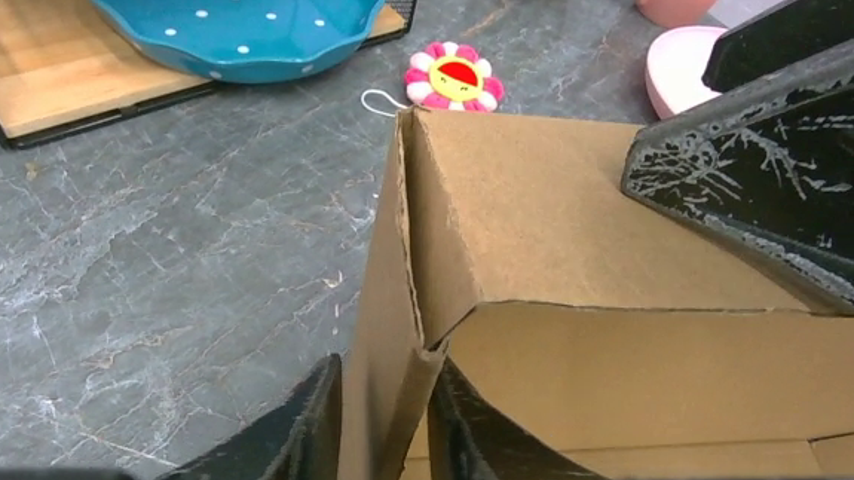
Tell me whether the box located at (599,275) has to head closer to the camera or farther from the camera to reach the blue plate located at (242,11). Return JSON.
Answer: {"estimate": "farther"}
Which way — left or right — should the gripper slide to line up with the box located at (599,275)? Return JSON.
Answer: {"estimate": "right"}
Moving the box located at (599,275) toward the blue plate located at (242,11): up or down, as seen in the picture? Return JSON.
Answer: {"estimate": "up"}
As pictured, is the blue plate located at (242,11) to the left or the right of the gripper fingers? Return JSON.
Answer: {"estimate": "left"}
